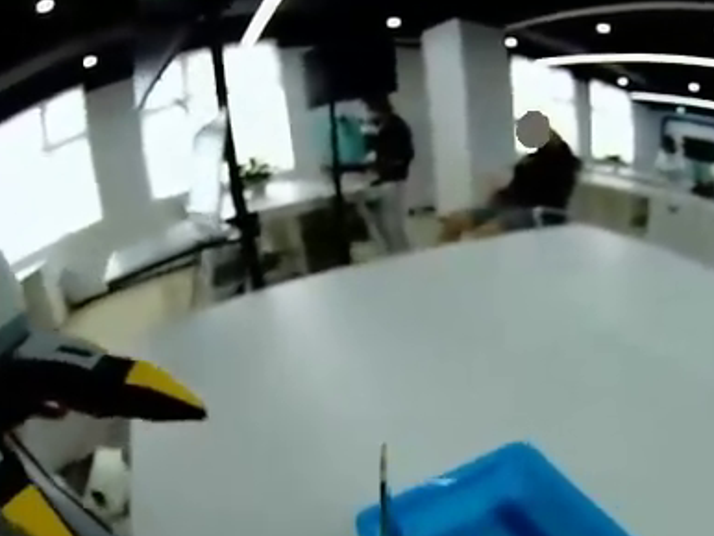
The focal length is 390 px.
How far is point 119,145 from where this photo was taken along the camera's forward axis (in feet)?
10.493

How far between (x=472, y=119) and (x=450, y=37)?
0.871 meters

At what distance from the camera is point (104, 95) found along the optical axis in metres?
3.017

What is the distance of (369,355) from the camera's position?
0.448 meters

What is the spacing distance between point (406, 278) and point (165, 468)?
1.640 feet

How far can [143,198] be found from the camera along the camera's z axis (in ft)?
11.168

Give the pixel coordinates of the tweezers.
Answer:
(380, 499)

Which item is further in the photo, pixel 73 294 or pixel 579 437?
pixel 73 294

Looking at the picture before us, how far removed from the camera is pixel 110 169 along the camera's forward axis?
3.207 meters

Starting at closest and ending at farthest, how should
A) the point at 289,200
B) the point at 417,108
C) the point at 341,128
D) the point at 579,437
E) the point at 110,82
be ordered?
1. the point at 579,437
2. the point at 341,128
3. the point at 289,200
4. the point at 110,82
5. the point at 417,108

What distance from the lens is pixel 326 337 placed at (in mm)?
505

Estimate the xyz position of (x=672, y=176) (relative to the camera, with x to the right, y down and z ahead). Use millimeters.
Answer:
(3732, -1397, 3579)

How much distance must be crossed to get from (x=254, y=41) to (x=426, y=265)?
3.738 meters

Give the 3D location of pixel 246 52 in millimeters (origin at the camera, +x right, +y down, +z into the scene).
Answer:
(-1107, -2229, 3428)

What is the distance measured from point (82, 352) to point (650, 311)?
2.219 ft

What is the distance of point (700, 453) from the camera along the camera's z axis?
216 mm

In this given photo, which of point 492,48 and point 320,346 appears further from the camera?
point 492,48

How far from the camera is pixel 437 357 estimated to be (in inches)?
16.81
